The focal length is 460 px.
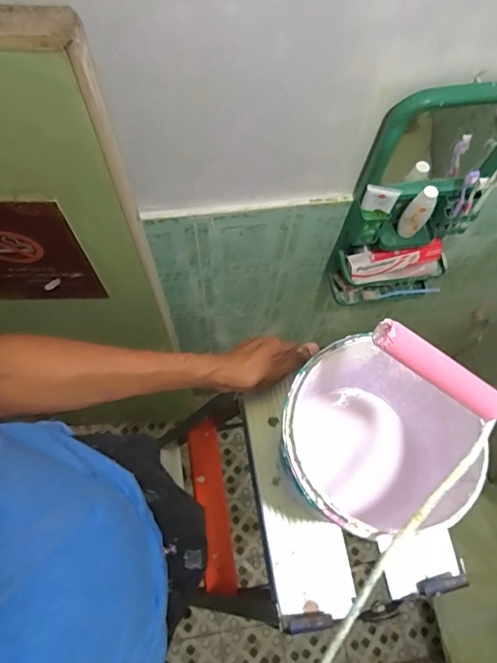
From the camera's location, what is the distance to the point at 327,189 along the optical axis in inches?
35.80

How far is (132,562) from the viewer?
40.2 centimetres

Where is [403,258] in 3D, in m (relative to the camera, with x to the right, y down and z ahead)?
(0.352, -0.166, 1.044)

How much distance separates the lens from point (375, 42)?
0.657 metres

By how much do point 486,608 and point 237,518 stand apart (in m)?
1.060

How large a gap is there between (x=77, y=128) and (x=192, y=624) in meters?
2.113

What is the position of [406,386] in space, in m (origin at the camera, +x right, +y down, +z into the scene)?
(0.163, 0.057, 0.472)

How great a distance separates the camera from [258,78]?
68.7 centimetres

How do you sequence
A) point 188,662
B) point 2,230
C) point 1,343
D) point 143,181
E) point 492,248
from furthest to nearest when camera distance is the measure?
point 188,662
point 492,248
point 143,181
point 2,230
point 1,343

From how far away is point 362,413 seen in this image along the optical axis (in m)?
0.524

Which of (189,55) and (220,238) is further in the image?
(220,238)

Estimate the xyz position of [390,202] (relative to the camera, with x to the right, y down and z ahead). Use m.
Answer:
(0.269, -0.244, 0.870)

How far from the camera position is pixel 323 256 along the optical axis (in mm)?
1155

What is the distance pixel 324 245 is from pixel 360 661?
1867 mm

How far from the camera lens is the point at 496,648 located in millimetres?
1622

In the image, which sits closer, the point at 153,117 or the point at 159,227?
the point at 153,117

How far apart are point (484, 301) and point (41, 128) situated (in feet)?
5.280

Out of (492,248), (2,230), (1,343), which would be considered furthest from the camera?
(492,248)

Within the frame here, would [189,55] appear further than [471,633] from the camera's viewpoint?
No

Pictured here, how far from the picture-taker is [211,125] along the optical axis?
2.485 feet

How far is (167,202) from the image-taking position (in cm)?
88.5

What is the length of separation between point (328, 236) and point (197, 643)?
185.0 centimetres

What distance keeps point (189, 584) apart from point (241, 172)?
26.17 inches
